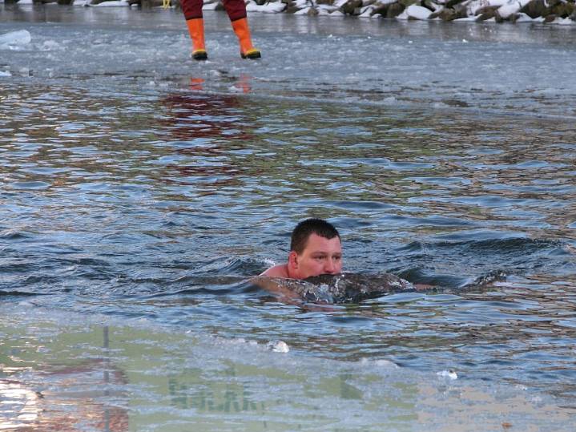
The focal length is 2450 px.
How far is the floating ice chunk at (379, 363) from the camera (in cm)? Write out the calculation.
Edge pixels: (360, 361), (398, 365)
Actual span ≈ 16.0 cm
Span in the image = √((398 − 360)² + (365 − 361)²) = 38 px
Distance = focal length × actual span / span in the image = 2450 × 16.0 / 38 = 1031.6 cm
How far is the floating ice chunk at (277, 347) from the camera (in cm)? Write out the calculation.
Edge pixels: (268, 345), (289, 347)
Actual span ≈ 9.2 cm
Span in the image = √((289 − 268)² + (347 − 345)²) = 21 px
Distance = focal length × actual span / span in the image = 2450 × 9.2 / 21 = 1073.3 cm
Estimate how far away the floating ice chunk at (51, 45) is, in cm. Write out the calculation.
Edge pixels: (40, 47), (59, 45)
Actual span ≈ 33.3 cm
Span in the image = √((59 − 40)² + (47 − 45)²) = 19 px
Distance = focal length × actual span / span in the image = 2450 × 33.3 / 19 = 4293.9 cm
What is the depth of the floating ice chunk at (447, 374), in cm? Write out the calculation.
Edge pixels: (436, 372), (458, 376)
Actual span ≈ 9.0 cm
Span in the image = √((458 − 436)² + (376 − 372)²) = 22 px
Distance = focal length × actual span / span in the image = 2450 × 9.0 / 22 = 1002.3 cm
